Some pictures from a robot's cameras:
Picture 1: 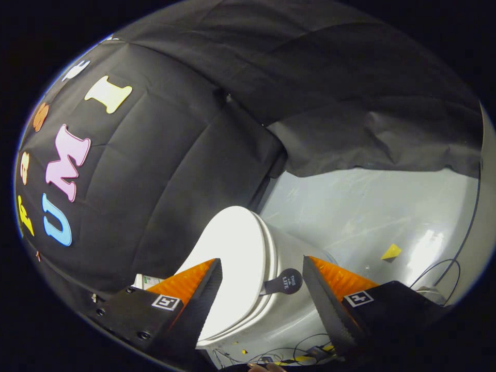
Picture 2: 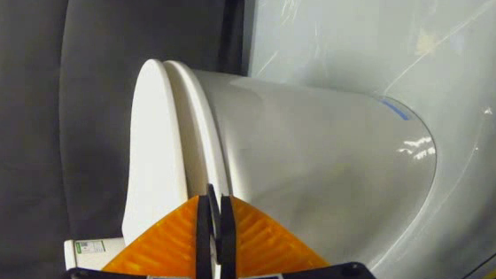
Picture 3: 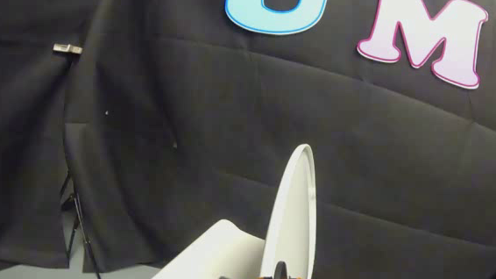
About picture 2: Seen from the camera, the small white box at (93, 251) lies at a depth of 46 cm.
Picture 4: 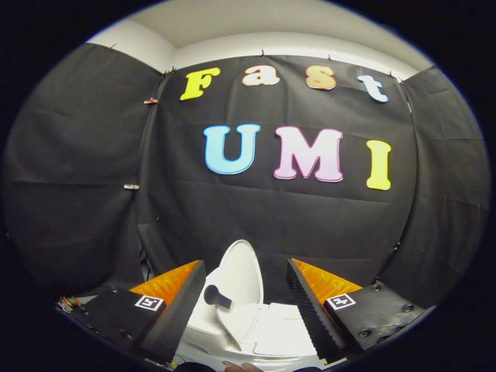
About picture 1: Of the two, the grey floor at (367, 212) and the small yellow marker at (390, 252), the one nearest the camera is the small yellow marker.
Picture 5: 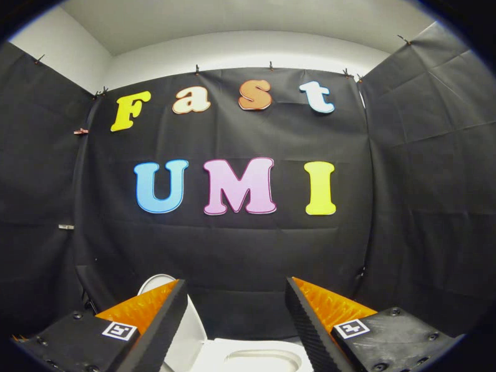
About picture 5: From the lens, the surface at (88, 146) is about 103 cm away.
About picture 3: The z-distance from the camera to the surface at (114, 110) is 84 cm.
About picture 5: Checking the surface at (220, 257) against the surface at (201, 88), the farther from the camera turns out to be the surface at (201, 88).
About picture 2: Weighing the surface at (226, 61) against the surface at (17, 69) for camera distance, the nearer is the surface at (17, 69).
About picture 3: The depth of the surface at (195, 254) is 36 cm.
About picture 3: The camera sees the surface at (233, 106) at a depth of 73 cm.
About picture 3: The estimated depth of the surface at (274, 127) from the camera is 71 cm.
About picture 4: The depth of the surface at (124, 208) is 81 cm.
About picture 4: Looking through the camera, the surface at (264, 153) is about 82 cm away.
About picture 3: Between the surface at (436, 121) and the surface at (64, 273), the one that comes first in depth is the surface at (436, 121).
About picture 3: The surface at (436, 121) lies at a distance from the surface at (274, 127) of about 41 cm.
